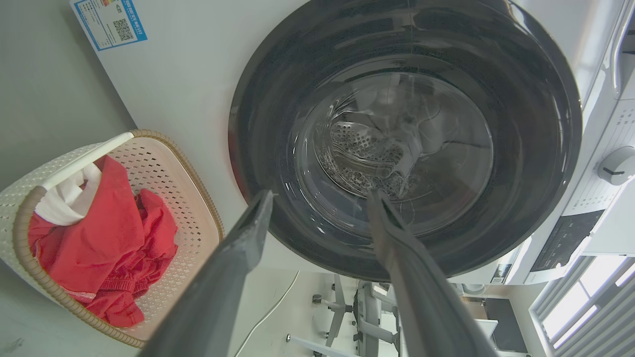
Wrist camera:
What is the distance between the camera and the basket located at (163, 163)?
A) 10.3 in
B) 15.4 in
B)
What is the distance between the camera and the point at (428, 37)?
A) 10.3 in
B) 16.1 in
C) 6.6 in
A)
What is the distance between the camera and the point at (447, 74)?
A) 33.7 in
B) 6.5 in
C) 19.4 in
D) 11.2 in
D)
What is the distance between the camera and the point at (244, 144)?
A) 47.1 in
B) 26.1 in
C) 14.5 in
C)
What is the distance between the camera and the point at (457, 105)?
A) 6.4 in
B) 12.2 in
B)
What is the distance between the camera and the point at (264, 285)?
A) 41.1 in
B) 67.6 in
A)
